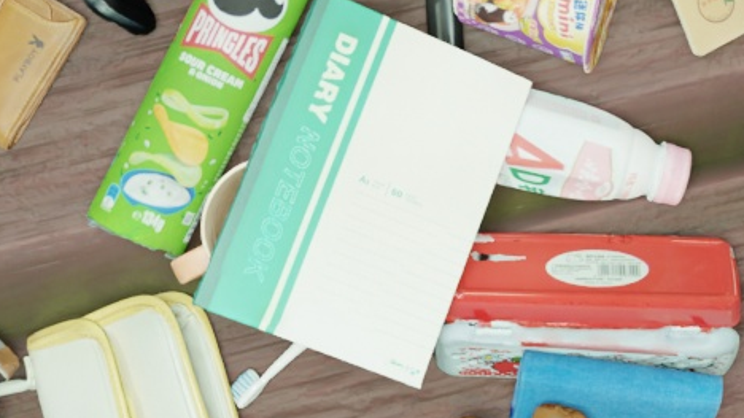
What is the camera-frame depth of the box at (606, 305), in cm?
98.2
